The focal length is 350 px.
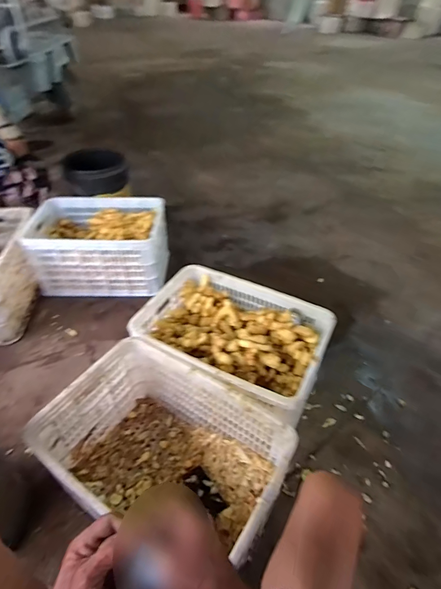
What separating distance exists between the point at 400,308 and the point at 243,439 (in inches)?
34.50

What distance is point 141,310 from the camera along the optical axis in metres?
1.05

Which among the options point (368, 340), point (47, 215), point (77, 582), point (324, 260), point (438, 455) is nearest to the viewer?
point (77, 582)

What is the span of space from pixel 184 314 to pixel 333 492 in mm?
776

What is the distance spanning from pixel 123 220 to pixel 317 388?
1038 millimetres

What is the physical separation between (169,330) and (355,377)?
0.64m

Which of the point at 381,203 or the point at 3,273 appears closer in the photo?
the point at 3,273

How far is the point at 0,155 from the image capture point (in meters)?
1.31

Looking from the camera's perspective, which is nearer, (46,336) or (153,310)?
(153,310)

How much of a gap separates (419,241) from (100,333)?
1.61 meters

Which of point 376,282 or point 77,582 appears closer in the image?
point 77,582

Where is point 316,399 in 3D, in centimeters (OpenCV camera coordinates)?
(31.7, 34.6, 116.2)

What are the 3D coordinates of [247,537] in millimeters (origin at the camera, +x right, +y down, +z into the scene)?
(49, 433, 628)

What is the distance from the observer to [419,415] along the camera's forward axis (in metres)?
1.13

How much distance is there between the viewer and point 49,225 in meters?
1.54

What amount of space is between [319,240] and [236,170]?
3.179 feet

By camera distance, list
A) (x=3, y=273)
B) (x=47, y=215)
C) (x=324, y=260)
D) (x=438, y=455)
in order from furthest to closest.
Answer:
(x=324, y=260), (x=47, y=215), (x=3, y=273), (x=438, y=455)

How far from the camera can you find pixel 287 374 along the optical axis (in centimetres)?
104.5

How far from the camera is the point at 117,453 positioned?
3.317 feet

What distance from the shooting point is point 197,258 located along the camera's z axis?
175.7cm

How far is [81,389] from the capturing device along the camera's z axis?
0.89 metres

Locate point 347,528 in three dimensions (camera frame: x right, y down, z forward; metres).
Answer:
(0.184, 0.339, 0.509)

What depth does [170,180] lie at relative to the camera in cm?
233.3
